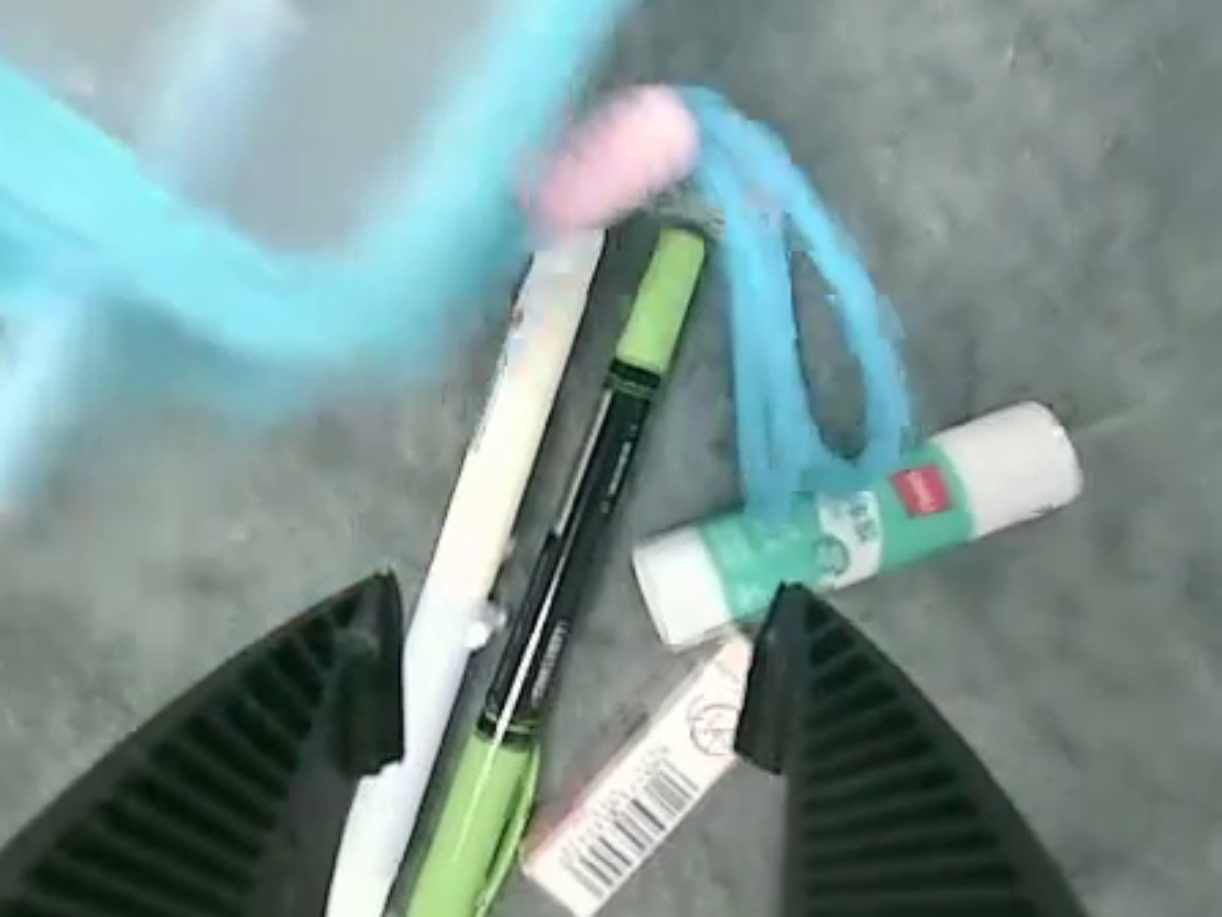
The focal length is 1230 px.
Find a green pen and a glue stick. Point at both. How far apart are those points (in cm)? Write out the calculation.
Green pen: pixel (576, 590), depth ≈ 23.5 cm
Glue stick: pixel (852, 525), depth ≈ 22.9 cm
Gap across the image ≈ 5.3 cm
Depth gap = 23.5 - 22.9 = 0.6 cm
Straight-line distance = √(gap across the image² + depth gap²) = √(5.3² + 0.6²) = 5.3 cm
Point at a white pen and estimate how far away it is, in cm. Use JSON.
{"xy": [465, 590], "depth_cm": 23.0}
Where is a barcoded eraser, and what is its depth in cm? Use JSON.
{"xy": [636, 806], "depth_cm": 23.1}
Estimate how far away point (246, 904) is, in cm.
9.0
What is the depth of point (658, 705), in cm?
24.3
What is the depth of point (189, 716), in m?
0.106
